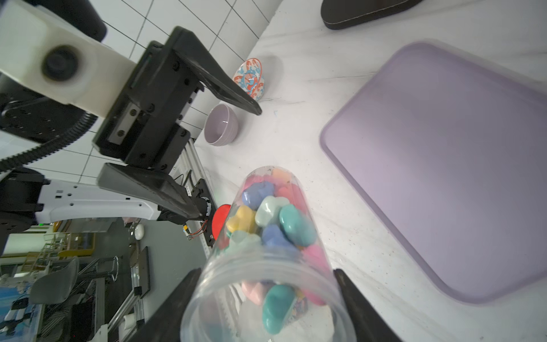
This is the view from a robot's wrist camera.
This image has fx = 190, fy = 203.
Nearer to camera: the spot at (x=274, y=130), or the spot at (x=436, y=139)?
the spot at (x=436, y=139)
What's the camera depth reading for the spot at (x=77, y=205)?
36.3 cm
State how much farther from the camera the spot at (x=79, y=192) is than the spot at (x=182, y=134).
17.0 cm
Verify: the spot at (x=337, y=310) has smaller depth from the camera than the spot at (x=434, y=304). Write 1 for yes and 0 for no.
1
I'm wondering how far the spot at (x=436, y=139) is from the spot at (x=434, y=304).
20.5 cm
